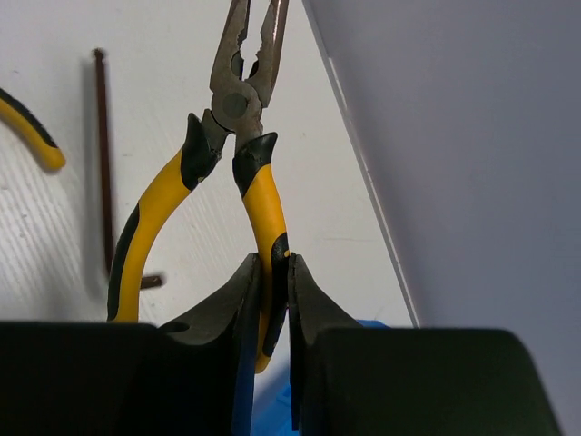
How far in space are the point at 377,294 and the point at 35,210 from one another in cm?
34.7

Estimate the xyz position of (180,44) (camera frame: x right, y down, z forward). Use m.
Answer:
(-0.092, -0.149, 0.295)

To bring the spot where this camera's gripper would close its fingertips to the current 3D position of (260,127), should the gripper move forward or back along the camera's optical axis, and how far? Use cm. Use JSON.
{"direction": "back", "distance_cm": 2.2}

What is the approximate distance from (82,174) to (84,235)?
4.0 centimetres

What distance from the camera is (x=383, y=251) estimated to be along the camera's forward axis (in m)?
0.45

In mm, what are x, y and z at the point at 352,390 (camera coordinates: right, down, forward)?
(5, 14, 30)

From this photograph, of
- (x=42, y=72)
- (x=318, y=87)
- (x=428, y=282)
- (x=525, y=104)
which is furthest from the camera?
(x=428, y=282)

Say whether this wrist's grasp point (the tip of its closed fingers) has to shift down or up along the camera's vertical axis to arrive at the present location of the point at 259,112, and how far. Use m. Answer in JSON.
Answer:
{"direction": "up", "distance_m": 0.056}

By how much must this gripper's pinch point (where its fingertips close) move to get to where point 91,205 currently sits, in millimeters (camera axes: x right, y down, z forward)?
(-126, -28, 85)

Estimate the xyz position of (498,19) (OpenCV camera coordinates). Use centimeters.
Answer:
(19.0, -18.6, 32.1)

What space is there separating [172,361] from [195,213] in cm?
24.8

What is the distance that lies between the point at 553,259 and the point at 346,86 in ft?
0.98

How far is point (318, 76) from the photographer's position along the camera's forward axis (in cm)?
40.8

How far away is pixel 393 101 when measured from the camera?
413mm

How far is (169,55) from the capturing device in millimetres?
287

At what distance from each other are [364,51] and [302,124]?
0.13 meters

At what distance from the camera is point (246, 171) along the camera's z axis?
0.421ft

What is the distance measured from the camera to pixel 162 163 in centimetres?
27.1

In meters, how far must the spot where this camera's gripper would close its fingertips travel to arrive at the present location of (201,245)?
0.15

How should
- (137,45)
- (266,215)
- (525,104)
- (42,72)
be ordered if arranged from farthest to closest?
(525,104) > (137,45) > (42,72) > (266,215)

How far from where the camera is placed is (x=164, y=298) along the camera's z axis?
0.26m

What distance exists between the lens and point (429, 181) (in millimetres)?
419

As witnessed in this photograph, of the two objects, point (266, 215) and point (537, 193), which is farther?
point (537, 193)

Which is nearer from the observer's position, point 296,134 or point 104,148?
point 104,148

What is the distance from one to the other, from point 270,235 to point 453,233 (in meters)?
0.35

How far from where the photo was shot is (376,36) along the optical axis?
399mm
